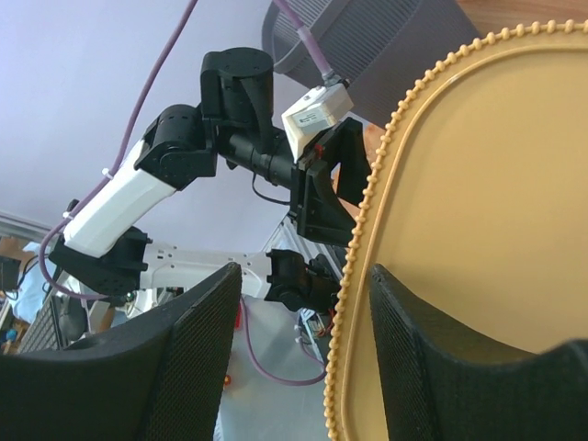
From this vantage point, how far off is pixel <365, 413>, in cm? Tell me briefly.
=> Pixel <365, 413> has a depth from the camera of 14.4 cm.
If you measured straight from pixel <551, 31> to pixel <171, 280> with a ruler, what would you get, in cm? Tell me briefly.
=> The distance of pixel <551, 31> from pixel <171, 280> is about 56.2 cm.
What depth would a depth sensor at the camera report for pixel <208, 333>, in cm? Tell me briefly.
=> The scene depth at pixel <208, 333> is 10.6 cm.
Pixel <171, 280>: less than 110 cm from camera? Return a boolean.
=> True
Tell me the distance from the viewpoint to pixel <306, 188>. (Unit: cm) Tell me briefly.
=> The scene depth at pixel <306, 188> is 37.9 cm.
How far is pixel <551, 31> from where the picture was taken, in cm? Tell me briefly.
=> Pixel <551, 31> sits 13.2 cm from the camera.
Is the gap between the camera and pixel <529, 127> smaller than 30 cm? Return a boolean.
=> True
